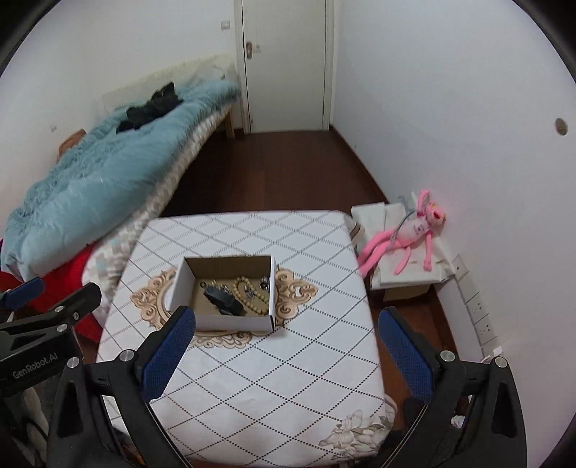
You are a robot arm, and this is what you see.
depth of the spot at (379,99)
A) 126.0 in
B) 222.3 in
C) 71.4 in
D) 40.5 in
D
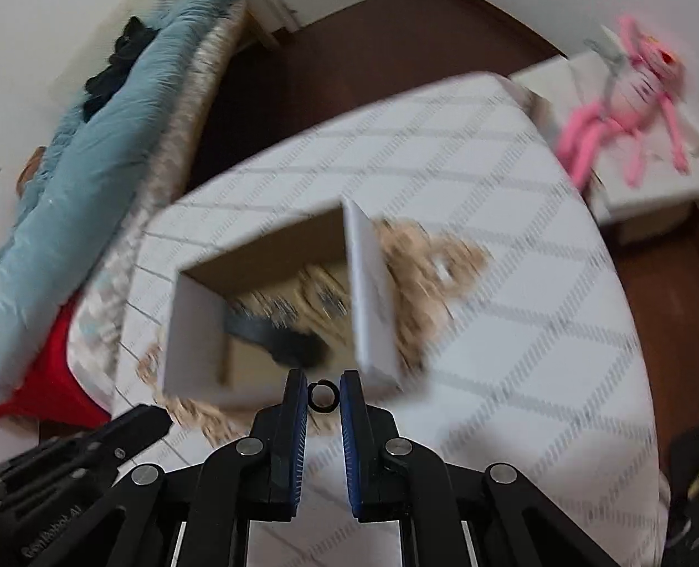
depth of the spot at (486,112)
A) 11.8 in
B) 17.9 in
A
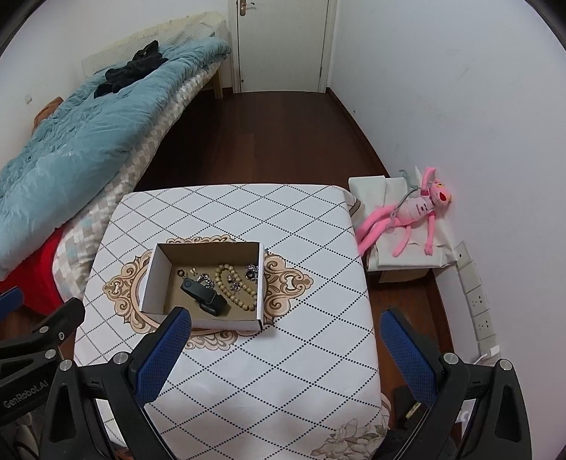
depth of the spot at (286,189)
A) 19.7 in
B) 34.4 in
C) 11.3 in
A
